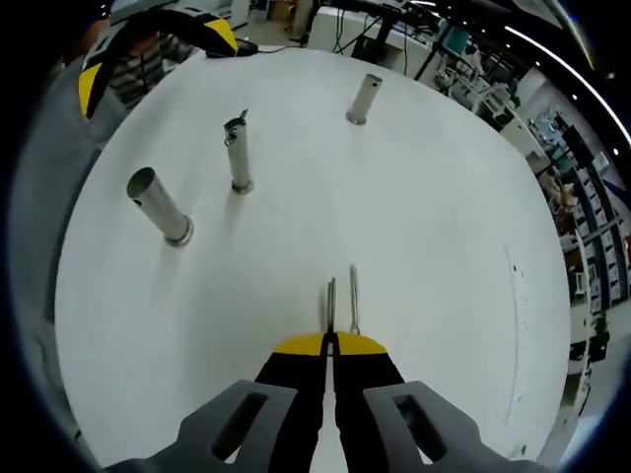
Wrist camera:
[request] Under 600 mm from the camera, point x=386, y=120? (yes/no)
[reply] Yes.
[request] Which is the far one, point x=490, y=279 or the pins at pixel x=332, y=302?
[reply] Point x=490, y=279.
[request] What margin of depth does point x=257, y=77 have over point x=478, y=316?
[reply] 59 mm.
